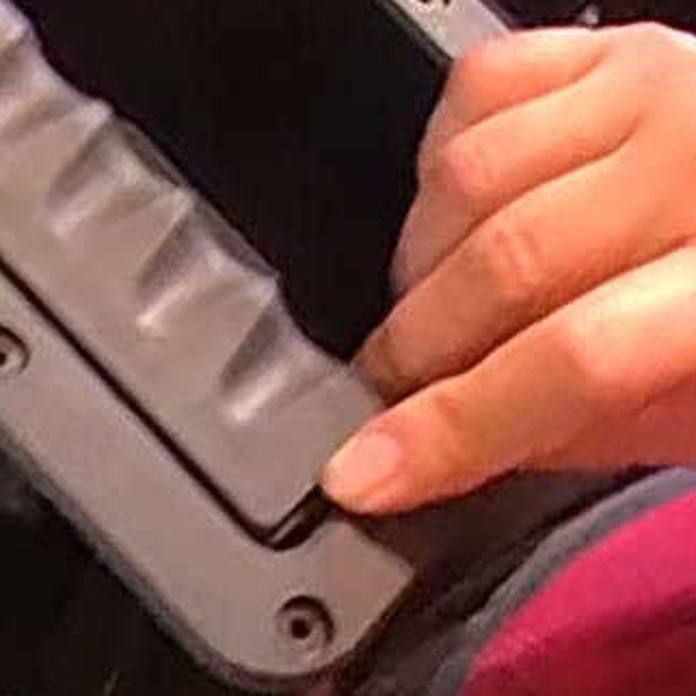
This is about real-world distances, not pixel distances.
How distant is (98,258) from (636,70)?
100 mm

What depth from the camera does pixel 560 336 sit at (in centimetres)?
23.8

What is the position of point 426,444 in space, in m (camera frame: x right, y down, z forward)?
(0.013, 0.015, 0.248)

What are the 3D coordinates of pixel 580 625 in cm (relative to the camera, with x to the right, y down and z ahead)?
(5.3, 6.3, 35.8)

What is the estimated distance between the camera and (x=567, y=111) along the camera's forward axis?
0.266 meters

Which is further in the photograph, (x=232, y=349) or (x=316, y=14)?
(x=316, y=14)

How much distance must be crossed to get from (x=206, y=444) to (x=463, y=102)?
0.081m

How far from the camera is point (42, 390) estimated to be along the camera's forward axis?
0.796ft

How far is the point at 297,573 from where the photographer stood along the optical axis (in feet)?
0.816

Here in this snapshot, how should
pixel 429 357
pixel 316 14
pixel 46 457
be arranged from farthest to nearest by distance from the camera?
1. pixel 316 14
2. pixel 429 357
3. pixel 46 457

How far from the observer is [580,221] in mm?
256

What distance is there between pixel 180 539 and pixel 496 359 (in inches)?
2.26

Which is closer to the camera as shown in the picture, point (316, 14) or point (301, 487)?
point (301, 487)

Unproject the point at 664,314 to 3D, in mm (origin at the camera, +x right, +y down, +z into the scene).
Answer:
(50, -5, 241)

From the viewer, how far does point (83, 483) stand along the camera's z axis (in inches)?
9.48

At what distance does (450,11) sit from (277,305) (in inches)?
2.94

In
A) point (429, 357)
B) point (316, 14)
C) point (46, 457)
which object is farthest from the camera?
point (316, 14)

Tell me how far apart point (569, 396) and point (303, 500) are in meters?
0.047

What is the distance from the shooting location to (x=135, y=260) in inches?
10.17

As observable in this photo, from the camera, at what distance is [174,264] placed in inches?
10.28

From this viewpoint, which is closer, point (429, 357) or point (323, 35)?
point (429, 357)

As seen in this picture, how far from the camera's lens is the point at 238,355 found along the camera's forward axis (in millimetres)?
258
